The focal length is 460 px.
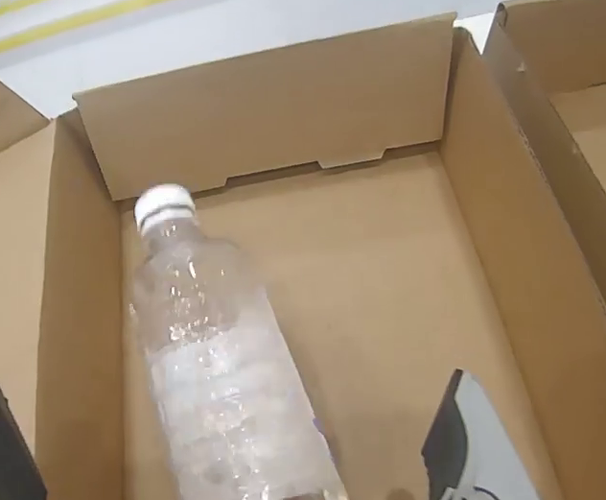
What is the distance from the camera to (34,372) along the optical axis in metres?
0.169

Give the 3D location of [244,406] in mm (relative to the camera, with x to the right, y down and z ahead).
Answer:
(-20, 57, 164)

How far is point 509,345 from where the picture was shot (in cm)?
24.1

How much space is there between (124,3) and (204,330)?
215.6cm

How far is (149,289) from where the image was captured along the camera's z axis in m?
0.196

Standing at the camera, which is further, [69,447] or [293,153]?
[293,153]

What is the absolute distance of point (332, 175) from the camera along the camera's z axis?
30.4 cm

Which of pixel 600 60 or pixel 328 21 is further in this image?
pixel 328 21

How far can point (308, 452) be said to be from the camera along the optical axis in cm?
15.9

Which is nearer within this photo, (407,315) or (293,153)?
(407,315)

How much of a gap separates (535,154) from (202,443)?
0.184 m

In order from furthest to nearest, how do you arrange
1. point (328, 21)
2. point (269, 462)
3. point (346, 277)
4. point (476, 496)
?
point (328, 21) > point (346, 277) > point (269, 462) > point (476, 496)

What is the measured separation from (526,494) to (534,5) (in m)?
0.264

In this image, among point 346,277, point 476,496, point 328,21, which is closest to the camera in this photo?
point 476,496

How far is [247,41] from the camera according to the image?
68.38 inches

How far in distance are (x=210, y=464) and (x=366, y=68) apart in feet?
0.710

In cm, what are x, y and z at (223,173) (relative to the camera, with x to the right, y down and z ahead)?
(-4.8, -4.7, 29.1)

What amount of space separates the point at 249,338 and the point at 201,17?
1918mm

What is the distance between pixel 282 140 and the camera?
0.940 ft

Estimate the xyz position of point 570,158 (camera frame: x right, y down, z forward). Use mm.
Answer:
(112, -37, 224)

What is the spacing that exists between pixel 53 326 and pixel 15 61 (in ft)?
6.832

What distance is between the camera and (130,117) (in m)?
0.262

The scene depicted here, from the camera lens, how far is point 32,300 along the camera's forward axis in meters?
0.191
